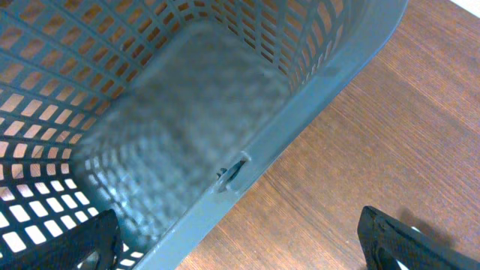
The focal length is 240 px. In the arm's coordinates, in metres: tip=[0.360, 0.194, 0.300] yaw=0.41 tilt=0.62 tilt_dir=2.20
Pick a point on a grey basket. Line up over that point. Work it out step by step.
Grey basket: pixel (163, 92)
Spot straight below the gripper: (269, 184)
Offset right in the image ~ -0.175 m
Offset up in the image ~ 0.150 m
Image right, in the arm's axes = (cos(yaw), sin(yaw)) = (cos(0.41), sin(0.41)) = (0.917, 0.399)
Image up, in the arm's axes = (-sin(yaw), cos(yaw)) = (-0.399, 0.917)
Move = offset right * image right + offset up * image up = -0.175 * (0.917, 0.399) + 0.150 * (-0.399, 0.917) = (-0.220, 0.068) m
Goal = tip + move = (0.360, 0.194) + (-0.220, 0.068) = (0.140, 0.262) m
Distance to move = sqrt((-0.220)**2 + 0.068**2) = 0.230 m
Lined up already (within 0.02 m)? 0.230 >= 0.02, so no
